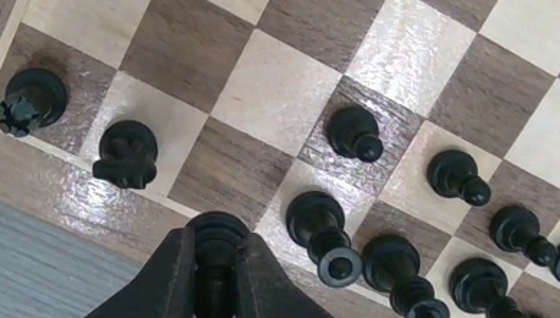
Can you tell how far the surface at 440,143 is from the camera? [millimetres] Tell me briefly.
Around 204 millimeters.

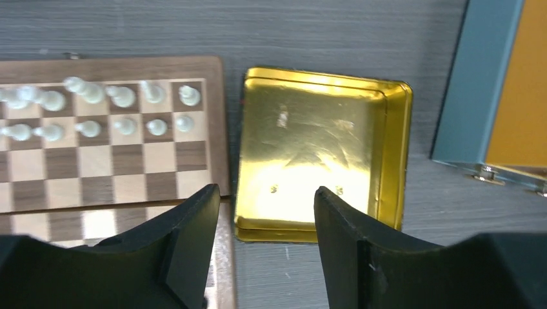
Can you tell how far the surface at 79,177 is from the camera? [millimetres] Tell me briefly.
Around 268 millimeters.

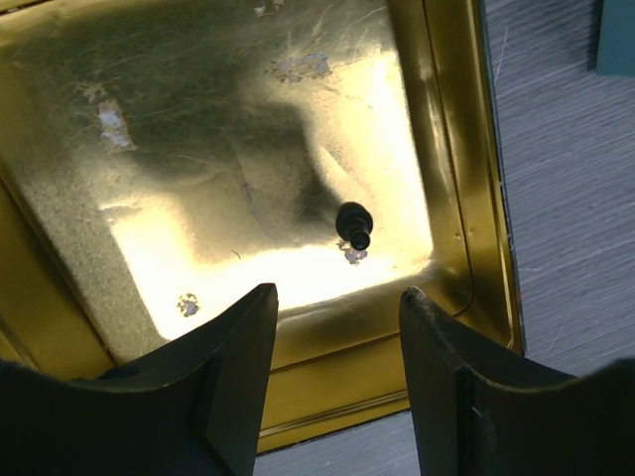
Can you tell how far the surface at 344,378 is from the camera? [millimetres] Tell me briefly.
Around 188 millimeters.

